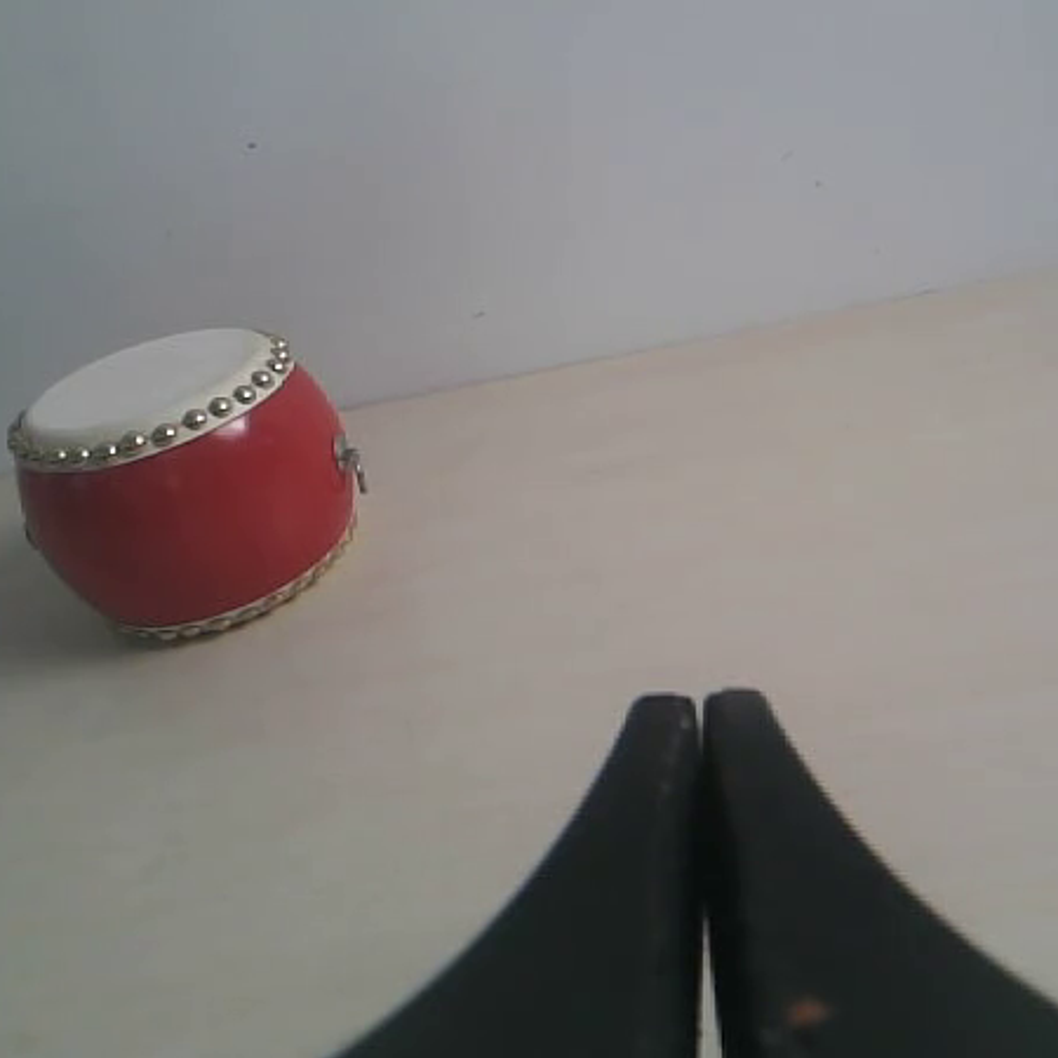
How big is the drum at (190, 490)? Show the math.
Real span ≈ 14.1 cm
Edge pixels: (120, 351), (253, 616)
Span in the image = sqrt((253 - 120)^2 + (616 - 351)^2) = 297 px
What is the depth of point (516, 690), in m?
0.445
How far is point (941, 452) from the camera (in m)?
0.533
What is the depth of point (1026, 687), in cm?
39.5
